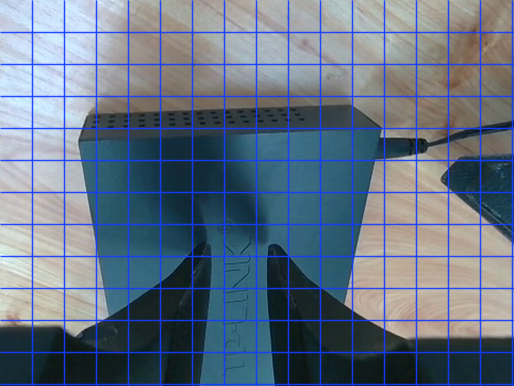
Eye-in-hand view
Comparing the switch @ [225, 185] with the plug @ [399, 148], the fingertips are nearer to the switch.
